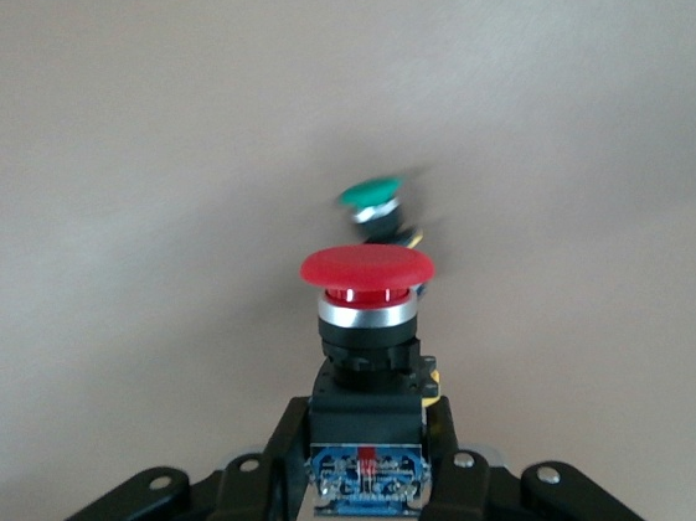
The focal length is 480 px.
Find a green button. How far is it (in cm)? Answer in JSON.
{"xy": [370, 194], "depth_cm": 29.6}
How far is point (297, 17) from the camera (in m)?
0.299
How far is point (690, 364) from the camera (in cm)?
35.0
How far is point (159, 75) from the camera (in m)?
0.310
